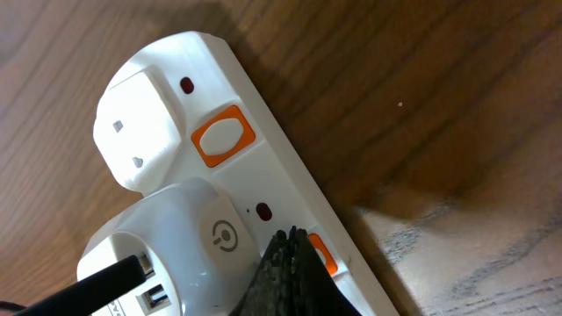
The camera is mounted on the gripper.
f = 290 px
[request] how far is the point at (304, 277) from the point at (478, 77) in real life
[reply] 0.079 m
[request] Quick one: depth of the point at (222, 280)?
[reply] 0.080 m
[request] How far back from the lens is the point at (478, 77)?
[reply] 0.087 m
